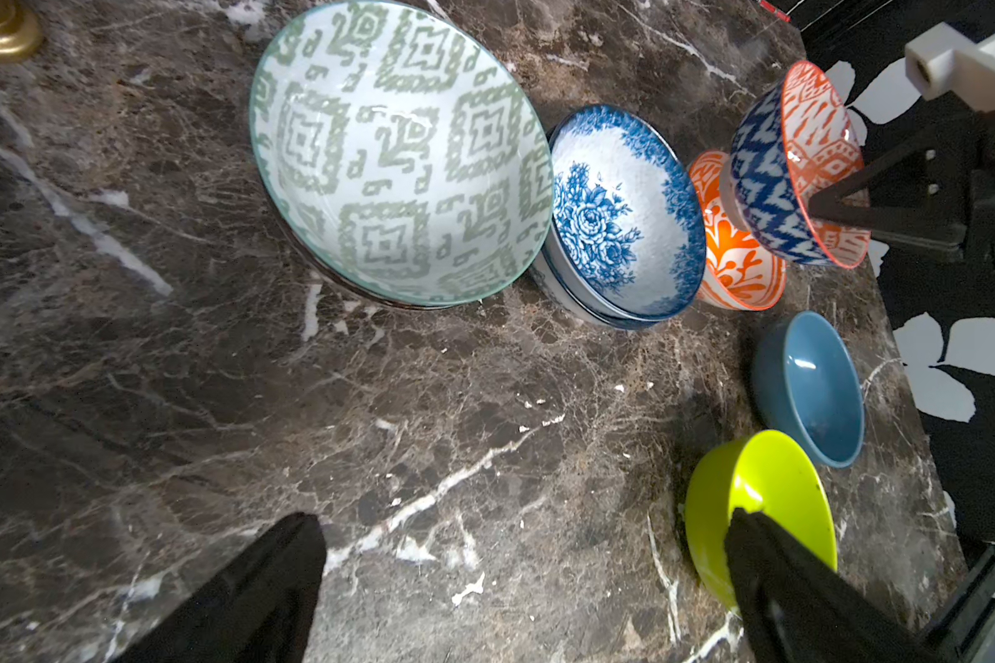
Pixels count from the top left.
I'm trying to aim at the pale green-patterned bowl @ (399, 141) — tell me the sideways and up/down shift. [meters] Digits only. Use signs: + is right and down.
[-0.060, -0.057]

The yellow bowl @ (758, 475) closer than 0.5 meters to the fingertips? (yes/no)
yes

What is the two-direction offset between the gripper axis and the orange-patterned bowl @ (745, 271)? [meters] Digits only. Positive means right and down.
[0.161, 0.037]

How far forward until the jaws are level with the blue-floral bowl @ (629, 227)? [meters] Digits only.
0.204

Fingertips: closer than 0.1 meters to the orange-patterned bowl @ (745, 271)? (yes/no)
no

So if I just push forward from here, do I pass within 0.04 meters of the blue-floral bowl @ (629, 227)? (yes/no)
no

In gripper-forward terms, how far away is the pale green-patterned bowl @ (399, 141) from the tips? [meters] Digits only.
0.151

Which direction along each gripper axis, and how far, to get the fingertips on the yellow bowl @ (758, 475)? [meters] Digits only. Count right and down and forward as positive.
[0.166, 0.154, 0.149]

